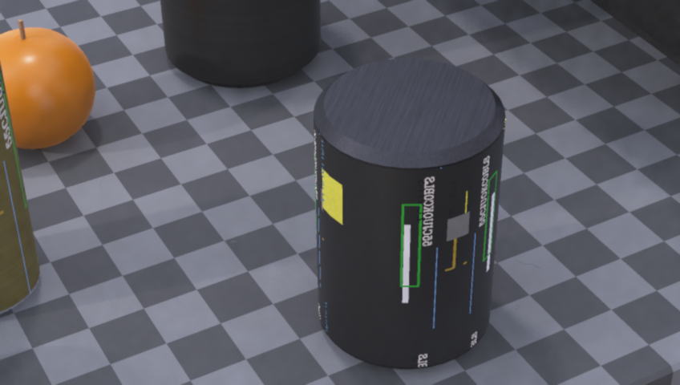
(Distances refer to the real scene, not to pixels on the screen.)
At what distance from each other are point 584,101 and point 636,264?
0.442 feet

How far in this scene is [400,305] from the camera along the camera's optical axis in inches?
20.61

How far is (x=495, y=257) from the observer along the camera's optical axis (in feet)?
1.990

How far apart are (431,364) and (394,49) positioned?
25.9 cm

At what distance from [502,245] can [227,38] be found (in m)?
0.190

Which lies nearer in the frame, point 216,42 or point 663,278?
point 663,278

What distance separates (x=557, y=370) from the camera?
0.548 m

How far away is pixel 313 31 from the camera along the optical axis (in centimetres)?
72.6

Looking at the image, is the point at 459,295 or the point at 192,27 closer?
the point at 459,295

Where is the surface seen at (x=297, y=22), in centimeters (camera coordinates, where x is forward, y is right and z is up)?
(70.8, -2.3, 9.1)

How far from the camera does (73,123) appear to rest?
2.167 ft

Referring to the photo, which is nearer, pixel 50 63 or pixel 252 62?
pixel 50 63

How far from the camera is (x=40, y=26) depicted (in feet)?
2.557

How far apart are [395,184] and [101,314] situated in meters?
0.164

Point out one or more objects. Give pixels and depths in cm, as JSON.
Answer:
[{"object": "can", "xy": [406, 210], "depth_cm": 49.5}]

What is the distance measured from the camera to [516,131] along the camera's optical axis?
68.7 cm

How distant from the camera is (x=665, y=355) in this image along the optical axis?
21.85 inches

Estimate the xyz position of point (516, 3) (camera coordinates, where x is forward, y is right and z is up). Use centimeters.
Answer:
(79.5, 10.5, 11.3)
